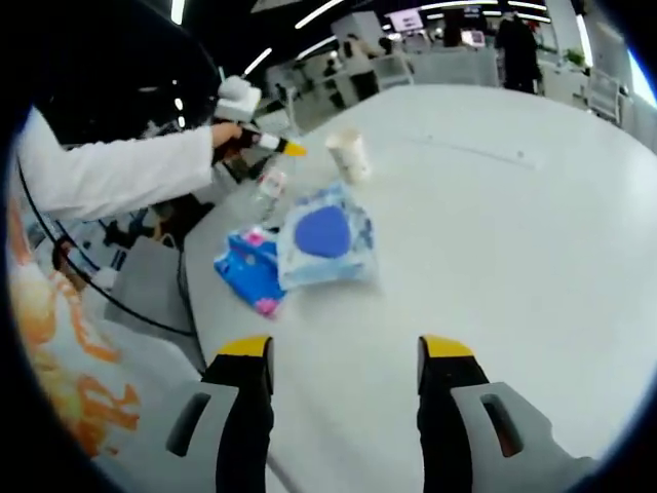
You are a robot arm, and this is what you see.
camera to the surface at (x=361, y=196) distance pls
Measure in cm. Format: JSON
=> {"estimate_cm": 35.3}
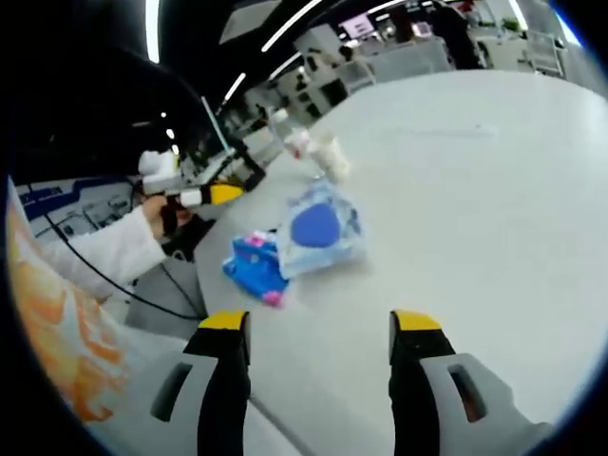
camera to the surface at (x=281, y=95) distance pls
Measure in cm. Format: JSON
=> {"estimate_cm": 399.2}
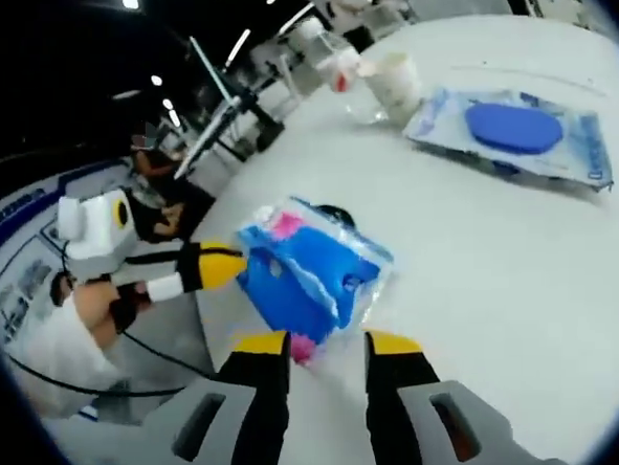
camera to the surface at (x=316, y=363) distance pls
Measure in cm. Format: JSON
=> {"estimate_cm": 15.1}
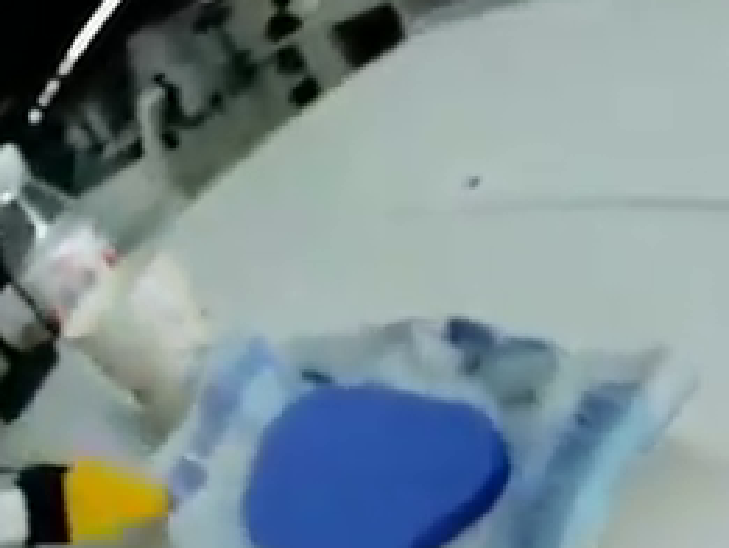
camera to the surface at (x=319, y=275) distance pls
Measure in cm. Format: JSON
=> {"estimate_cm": 34.8}
